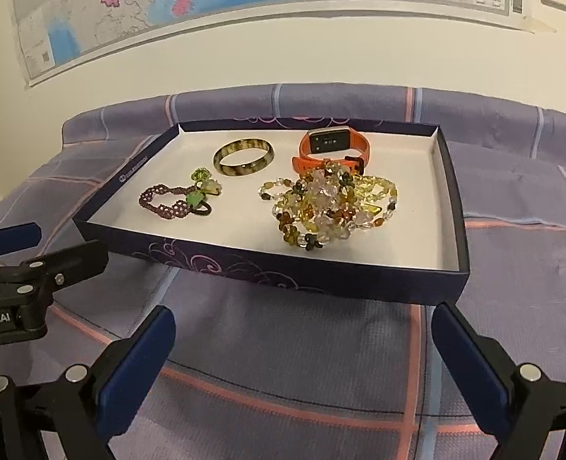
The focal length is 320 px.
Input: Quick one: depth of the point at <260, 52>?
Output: 35.9 centimeters
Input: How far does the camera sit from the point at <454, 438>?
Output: 10.6 centimeters
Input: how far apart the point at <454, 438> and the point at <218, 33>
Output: 46.5 centimeters
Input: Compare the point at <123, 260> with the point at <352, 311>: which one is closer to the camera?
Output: The point at <352, 311>
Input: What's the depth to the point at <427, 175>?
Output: 25.8 centimeters
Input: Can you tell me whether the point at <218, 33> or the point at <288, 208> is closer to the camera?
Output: The point at <288, 208>
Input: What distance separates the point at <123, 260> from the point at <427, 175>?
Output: 26.9 centimeters
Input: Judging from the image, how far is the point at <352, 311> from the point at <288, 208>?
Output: 9.8 centimeters
